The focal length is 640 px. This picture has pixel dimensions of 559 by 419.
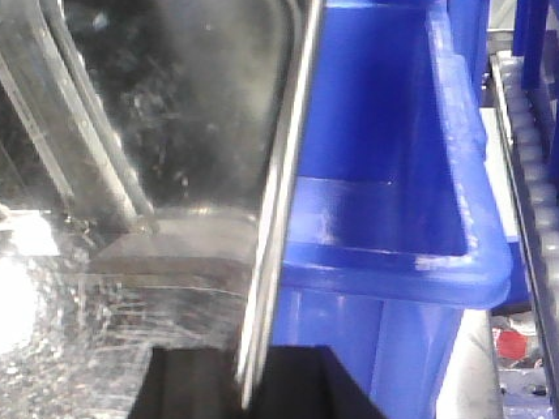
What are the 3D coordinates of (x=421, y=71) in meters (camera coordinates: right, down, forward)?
(0.117, -0.115, 0.553)

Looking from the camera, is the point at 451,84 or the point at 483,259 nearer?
the point at 483,259

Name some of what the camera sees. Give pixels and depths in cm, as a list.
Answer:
- silver tray [73, 184]: 22.6 cm
- deep blue bin [388, 184]: 67.0 cm

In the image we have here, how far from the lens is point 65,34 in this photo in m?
0.233

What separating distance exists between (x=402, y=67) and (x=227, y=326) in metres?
0.472

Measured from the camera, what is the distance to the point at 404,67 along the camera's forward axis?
1.955ft

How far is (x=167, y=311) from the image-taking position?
184 mm

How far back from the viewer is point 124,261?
0.670 ft

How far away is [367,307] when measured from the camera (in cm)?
31.1

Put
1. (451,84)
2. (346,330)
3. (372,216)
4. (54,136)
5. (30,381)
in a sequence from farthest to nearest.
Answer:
(372,216) > (451,84) > (346,330) > (54,136) > (30,381)

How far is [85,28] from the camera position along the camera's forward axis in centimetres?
22.9

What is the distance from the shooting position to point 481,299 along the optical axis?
0.276 m

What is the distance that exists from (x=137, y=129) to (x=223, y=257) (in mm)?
64

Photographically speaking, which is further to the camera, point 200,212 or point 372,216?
point 372,216

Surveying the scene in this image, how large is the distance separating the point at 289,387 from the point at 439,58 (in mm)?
414

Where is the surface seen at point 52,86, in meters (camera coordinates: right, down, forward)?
(-0.084, -0.046, 0.235)

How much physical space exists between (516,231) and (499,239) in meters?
0.367

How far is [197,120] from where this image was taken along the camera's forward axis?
0.210 m
